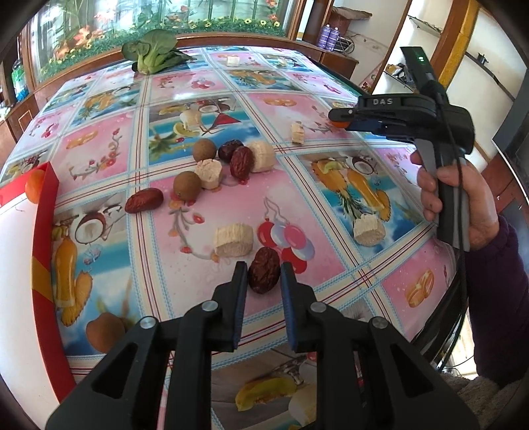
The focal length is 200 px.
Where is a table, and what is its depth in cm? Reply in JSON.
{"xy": [205, 83], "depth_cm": 27.9}
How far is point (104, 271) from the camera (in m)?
0.11
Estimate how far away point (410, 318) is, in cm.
11.9
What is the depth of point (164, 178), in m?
0.16
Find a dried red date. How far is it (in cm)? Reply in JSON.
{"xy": [264, 270], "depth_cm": 11.4}
